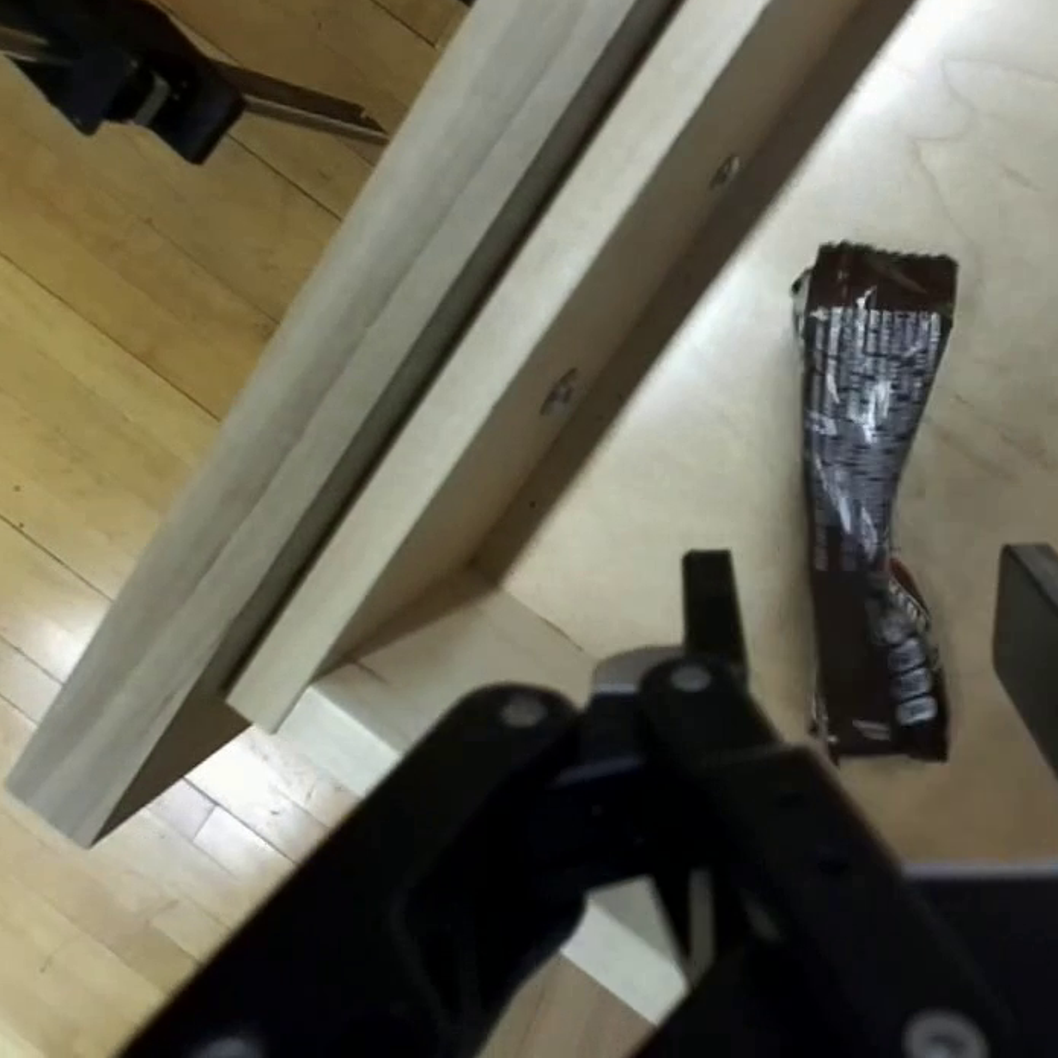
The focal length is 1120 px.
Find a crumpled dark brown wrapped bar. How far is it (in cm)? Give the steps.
Location: (879, 419)
Edge pixels: (866, 756), (876, 247)
Span in pixels = √((876 − 866)² + (756 − 247)²) = 509 px
Physical span ≈ 12.4 cm
Distance = focal length × physical span ÷ span in pixels = 1120 × 12.4 ÷ 509 = 27.3 cm
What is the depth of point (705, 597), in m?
0.149
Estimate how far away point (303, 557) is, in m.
0.198
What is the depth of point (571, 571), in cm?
29.6
